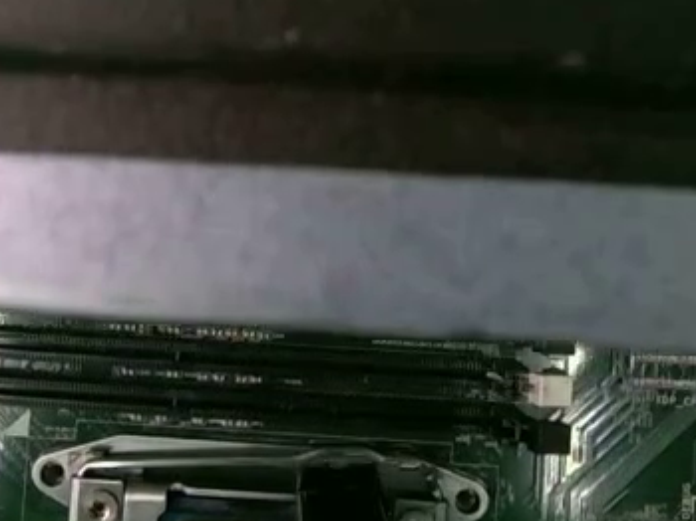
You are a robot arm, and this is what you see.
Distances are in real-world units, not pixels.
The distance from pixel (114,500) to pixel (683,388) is thirteen centimetres.
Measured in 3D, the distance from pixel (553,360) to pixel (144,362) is nine centimetres.
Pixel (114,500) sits seventeen centimetres from the camera.
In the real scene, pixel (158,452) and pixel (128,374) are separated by two centimetres, point to point.
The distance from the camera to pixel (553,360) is seventeen centimetres.
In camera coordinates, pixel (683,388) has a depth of nineteen centimetres.
